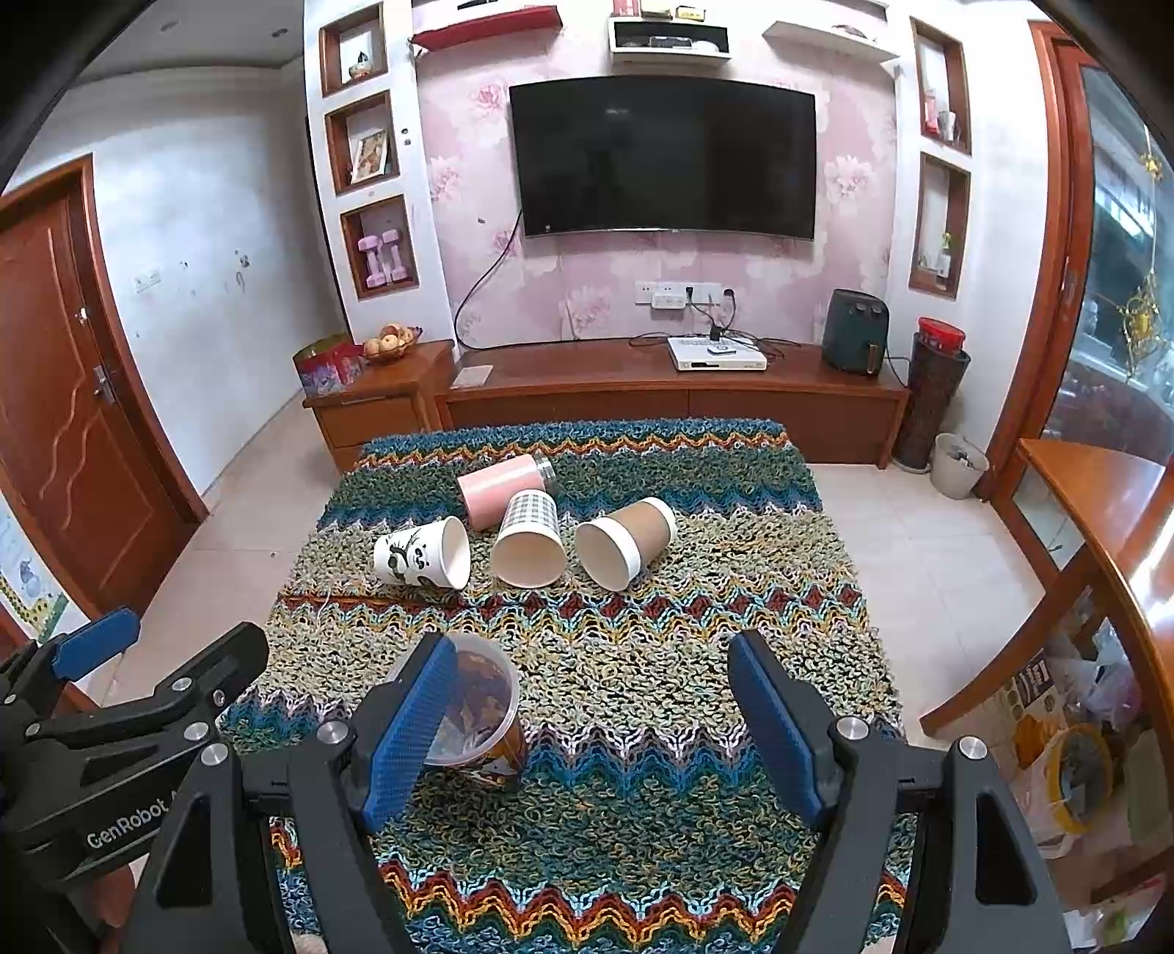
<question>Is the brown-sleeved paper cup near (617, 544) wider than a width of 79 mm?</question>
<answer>no</answer>
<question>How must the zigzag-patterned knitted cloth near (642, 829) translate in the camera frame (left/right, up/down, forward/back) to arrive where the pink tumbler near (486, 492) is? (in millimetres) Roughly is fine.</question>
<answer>left: 152 mm, up: 254 mm and forward: 213 mm</answer>
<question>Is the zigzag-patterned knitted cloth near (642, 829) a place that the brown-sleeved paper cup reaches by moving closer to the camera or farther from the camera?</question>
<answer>closer</answer>
